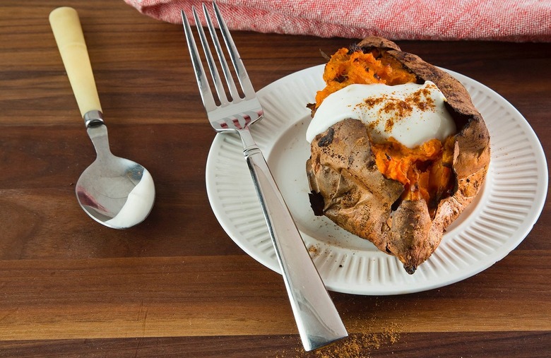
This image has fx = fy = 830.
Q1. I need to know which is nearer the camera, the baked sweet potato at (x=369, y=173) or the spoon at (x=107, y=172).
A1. baked sweet potato

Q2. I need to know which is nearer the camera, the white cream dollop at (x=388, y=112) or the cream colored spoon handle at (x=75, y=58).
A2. white cream dollop

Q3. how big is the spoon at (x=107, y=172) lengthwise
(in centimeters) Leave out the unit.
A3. 13.5

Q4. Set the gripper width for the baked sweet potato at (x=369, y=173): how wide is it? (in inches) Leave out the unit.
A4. 3.6

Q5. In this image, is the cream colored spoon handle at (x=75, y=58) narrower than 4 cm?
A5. yes

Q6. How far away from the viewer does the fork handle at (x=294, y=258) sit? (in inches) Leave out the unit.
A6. 16.3

